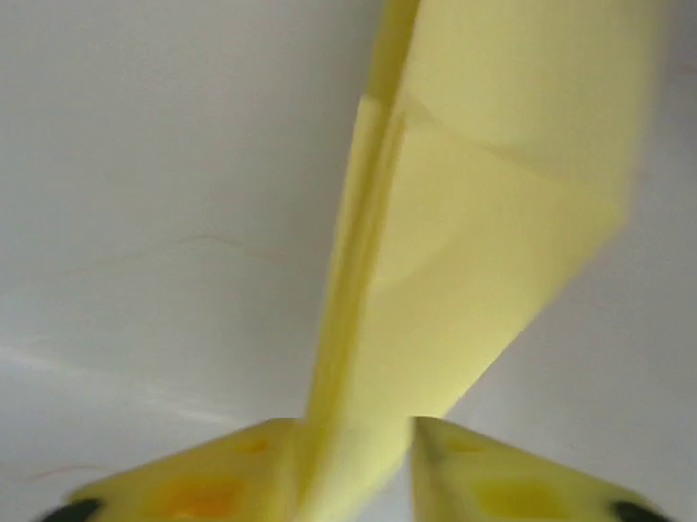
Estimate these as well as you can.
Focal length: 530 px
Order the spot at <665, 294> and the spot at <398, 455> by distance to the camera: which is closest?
spot at <398, 455>
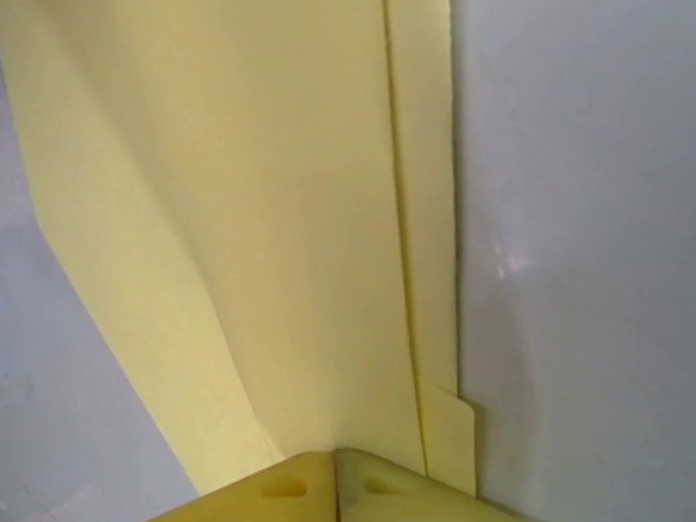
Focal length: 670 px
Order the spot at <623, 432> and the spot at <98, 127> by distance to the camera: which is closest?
spot at <623, 432>
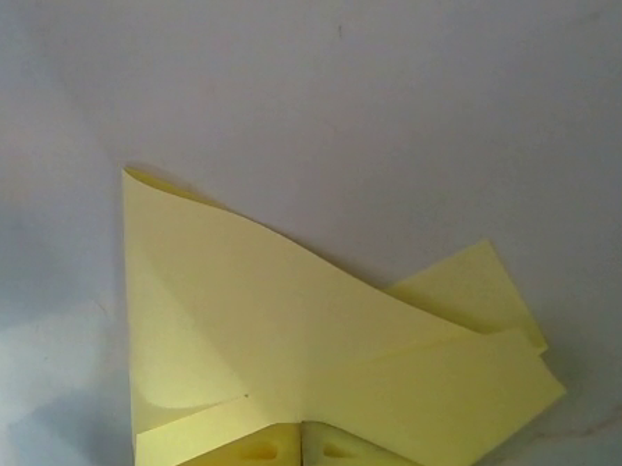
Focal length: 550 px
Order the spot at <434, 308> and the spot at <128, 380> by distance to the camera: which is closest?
spot at <434, 308>
